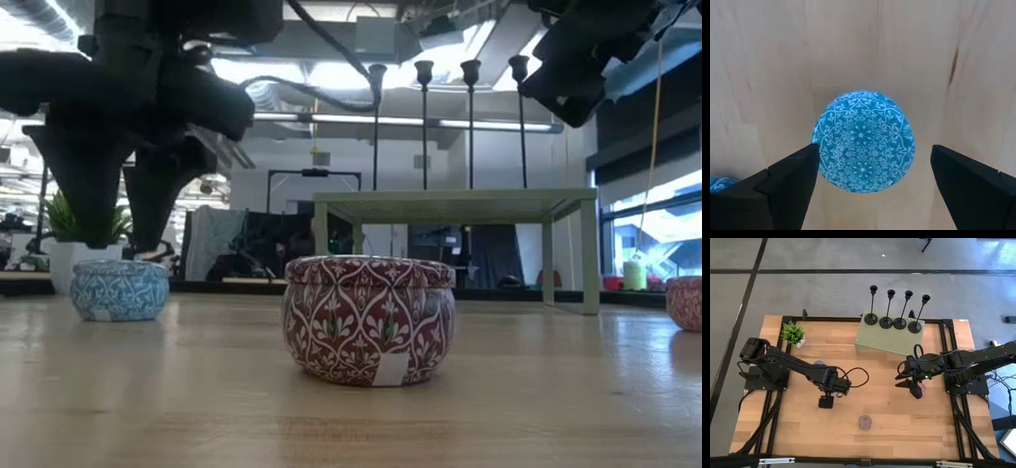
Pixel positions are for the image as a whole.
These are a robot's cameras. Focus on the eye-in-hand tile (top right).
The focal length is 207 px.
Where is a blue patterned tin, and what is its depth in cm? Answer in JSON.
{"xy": [863, 141], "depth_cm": 10.9}
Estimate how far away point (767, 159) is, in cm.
17.3
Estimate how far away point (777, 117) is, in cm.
16.0
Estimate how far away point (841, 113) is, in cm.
10.8
